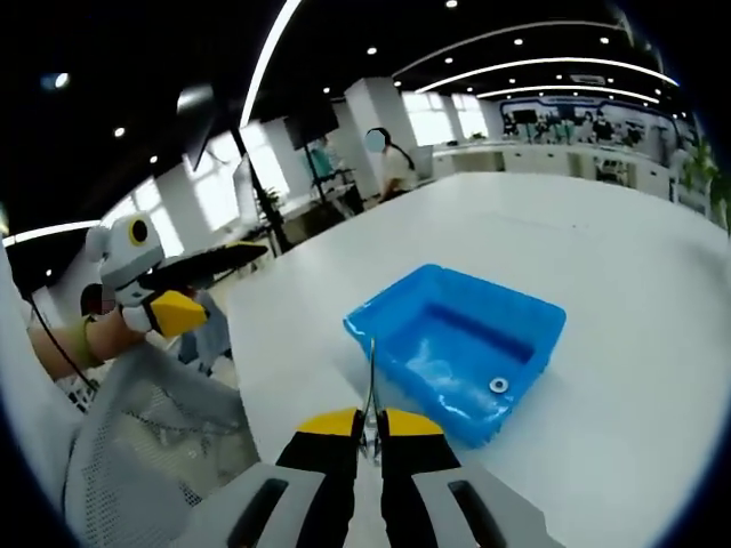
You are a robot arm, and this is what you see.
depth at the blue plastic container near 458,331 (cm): 23.7
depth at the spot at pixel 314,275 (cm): 49.2
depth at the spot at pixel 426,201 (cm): 72.3
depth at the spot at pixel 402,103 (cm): 321.5
